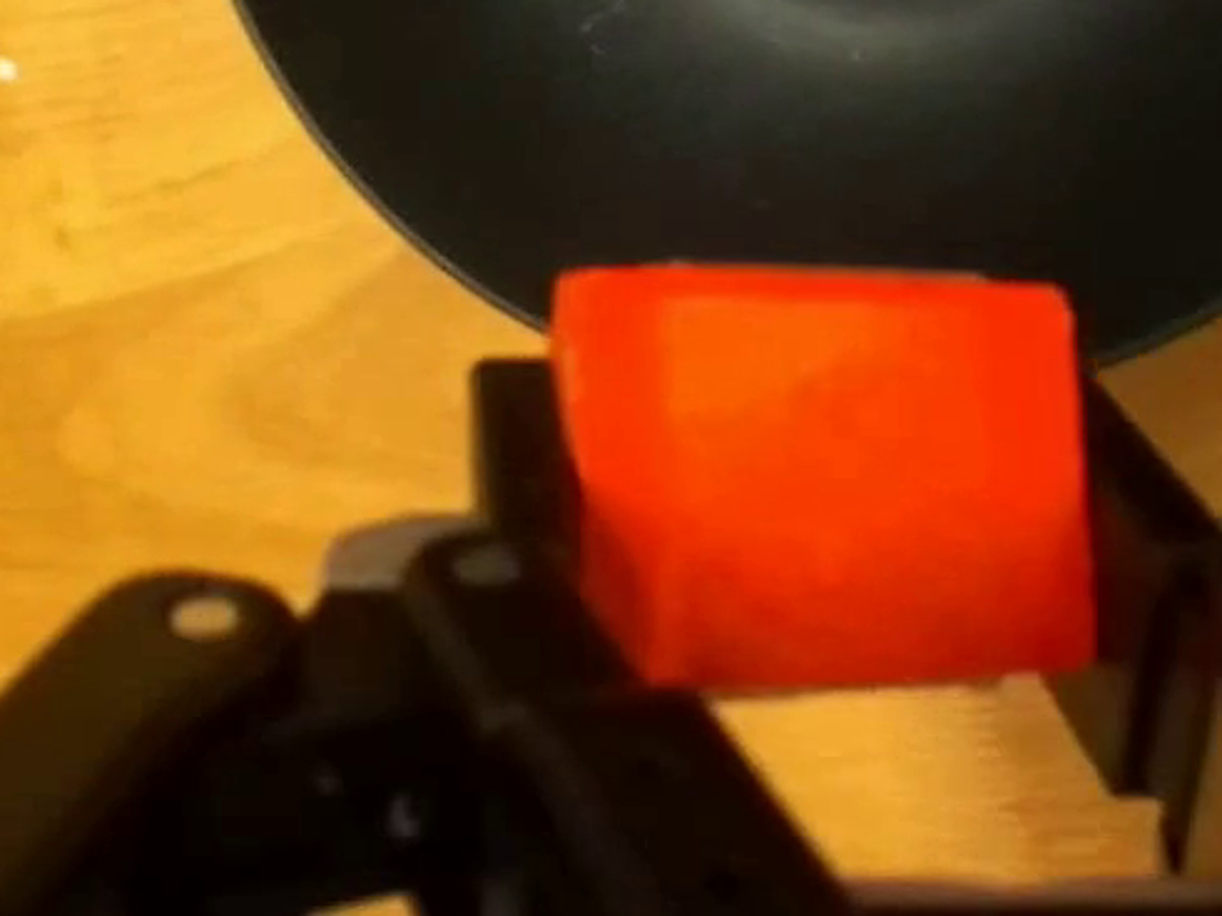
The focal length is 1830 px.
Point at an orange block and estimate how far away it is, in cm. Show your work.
Location: (820, 416)
Edges: (580, 486), (1082, 459)
Size in pixels = sqrt((1082 - 580)^2 + (486 - 459)^2) = 503 px
Actual size: about 3.9 cm
Distance from the camera = focal length * actual size / size in pixels = 1830 * 3.9 / 503 = 14.2 cm
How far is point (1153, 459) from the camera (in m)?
0.149
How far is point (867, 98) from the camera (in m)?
0.273
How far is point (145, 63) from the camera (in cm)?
35.4
